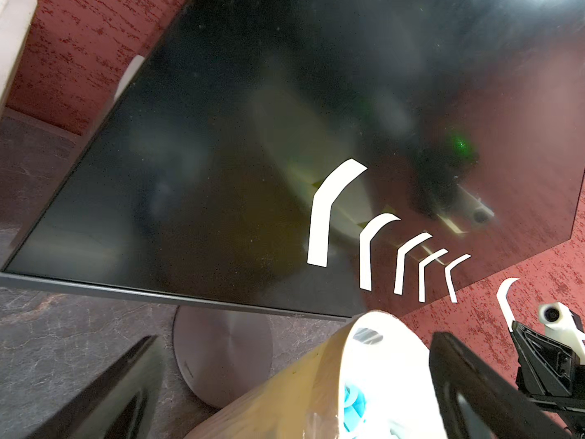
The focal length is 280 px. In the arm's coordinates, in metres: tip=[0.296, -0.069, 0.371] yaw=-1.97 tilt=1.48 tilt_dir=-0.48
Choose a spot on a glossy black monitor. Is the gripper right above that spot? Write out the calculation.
Glossy black monitor: at (290, 72)
Where the gripper would land: below the image
Offset right in the image ≈ -0.049 m
Offset up in the image ≈ 0.076 m
Image right, in the arm's axes = (cos(yaw), sin(yaw)) = (cos(-1.97), sin(-1.97)) = (-0.389, -0.921)
Image up, in the arm's axes = (-sin(yaw), cos(yaw)) = (0.921, -0.389)
Move = offset right × image right + offset up × image up = -0.049 × (-0.389, -0.921) + 0.076 × (0.921, -0.389) = (0.089, 0.016) m
Goal = tip + move = (0.296, -0.069) + (0.089, 0.016) = (0.385, -0.053) m
Distance to move = √(0.089² + 0.016²) = 0.090 m
Lined up (within 0.02 m)? 0.090 ≥ 0.02, so no
